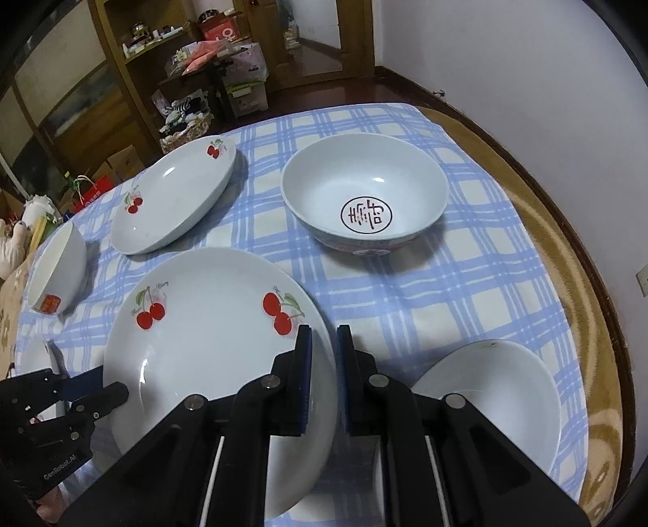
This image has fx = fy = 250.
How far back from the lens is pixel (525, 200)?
About 20.9 cm from the camera.
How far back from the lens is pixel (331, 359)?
About 12.1 cm from the camera.
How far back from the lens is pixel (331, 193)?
About 20.6 cm from the camera.
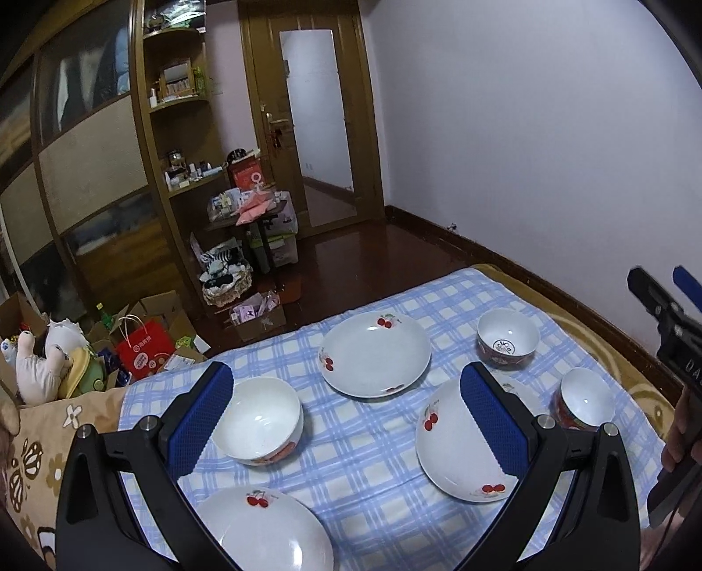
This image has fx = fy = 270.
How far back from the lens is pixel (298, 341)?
About 50.1 cm from the camera.
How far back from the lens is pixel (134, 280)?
About 113.1 cm from the camera.
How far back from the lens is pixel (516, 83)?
About 79.1 cm from the camera.
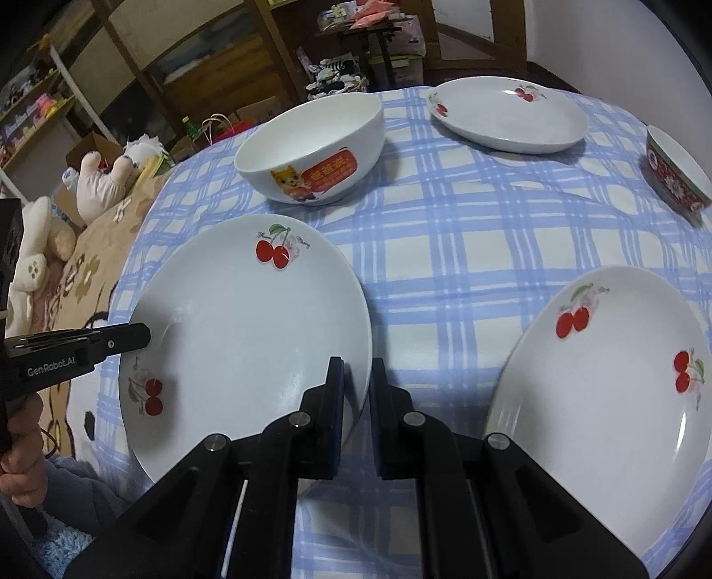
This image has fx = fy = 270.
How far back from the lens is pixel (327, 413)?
About 8.1 cm from the camera.
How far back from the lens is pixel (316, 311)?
About 15.2 cm from the camera.
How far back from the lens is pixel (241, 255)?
About 17.8 cm from the camera.
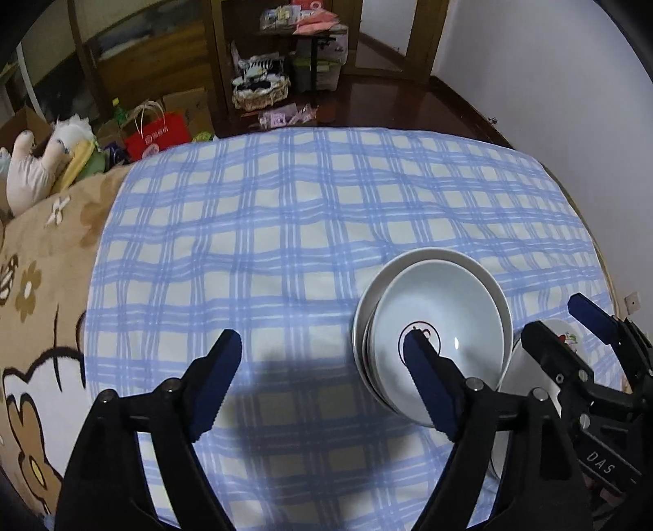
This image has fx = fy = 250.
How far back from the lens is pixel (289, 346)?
About 20.5 cm from the camera.
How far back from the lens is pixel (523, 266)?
About 24.4 cm from the camera.
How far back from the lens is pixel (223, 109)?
About 103.6 cm from the camera.
